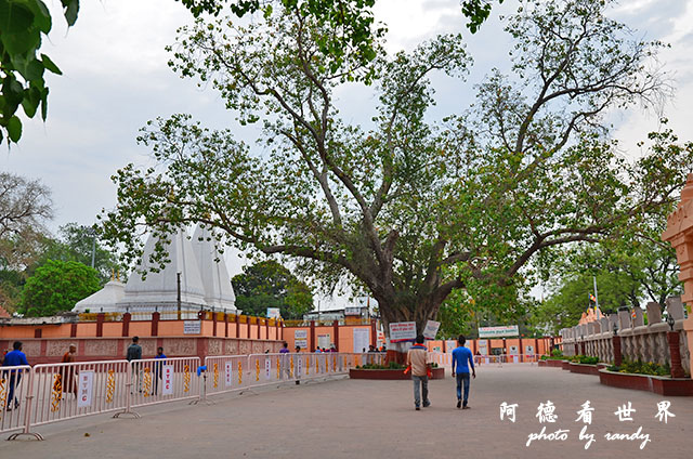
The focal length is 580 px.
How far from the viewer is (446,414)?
35.6 feet

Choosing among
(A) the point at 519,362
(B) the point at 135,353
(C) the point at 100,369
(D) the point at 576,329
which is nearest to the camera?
(C) the point at 100,369

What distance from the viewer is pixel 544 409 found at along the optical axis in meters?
10.6

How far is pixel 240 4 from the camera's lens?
31.5ft

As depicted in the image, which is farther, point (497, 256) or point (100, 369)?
point (497, 256)

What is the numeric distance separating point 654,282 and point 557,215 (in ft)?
90.3

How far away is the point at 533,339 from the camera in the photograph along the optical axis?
59.1 meters

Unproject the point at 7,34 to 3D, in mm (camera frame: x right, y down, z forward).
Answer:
(-1206, -694, 2043)

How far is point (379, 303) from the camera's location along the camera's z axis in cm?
2291

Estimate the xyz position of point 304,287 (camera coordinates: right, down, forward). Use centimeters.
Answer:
(-169, 235, 2334)

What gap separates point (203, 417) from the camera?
10828 mm

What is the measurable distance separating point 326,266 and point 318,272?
0.40m

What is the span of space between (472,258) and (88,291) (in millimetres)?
47829

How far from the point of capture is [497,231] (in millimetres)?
17359

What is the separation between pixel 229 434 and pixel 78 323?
30512mm

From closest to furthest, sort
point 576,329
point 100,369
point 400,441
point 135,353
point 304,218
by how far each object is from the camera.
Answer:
point 400,441 → point 100,369 → point 135,353 → point 304,218 → point 576,329

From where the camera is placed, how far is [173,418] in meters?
10.7

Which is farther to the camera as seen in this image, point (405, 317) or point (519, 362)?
point (519, 362)

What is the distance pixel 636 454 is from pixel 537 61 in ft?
55.0

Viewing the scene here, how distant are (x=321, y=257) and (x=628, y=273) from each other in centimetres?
2955

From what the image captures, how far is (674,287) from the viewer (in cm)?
3872

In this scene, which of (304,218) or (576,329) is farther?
(576,329)

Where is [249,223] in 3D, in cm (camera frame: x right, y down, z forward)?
(-337, -21, 2002)
